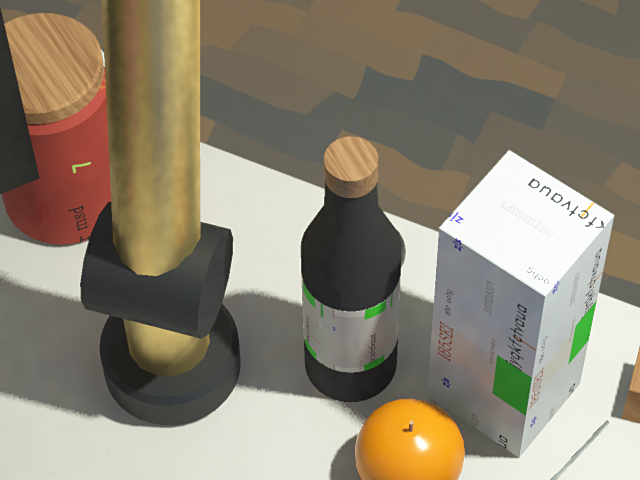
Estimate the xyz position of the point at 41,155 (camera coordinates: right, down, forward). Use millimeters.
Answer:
(-175, -53, 1269)

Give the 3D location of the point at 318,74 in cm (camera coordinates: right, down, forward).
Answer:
(-0.2, -20.2, 246.9)

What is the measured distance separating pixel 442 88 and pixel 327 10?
18.5cm

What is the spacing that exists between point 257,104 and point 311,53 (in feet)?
0.331

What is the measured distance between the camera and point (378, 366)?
4.163 ft

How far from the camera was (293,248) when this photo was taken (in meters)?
1.361

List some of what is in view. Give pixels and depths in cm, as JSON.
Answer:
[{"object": "box", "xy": [515, 301], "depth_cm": 113.3}, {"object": "jar", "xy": [60, 127], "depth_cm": 125.2}]

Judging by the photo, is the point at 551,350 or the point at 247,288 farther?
the point at 247,288

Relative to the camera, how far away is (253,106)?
96.23 inches

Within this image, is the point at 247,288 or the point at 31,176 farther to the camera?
the point at 247,288

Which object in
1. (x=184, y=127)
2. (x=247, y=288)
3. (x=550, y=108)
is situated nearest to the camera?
(x=184, y=127)

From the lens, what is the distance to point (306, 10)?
2.523 meters

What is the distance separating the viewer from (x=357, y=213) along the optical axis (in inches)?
44.84

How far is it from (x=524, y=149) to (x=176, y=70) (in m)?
1.379

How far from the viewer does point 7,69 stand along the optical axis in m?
1.138

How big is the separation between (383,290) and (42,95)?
24.4 centimetres

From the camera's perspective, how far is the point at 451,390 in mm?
1270

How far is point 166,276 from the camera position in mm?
1175
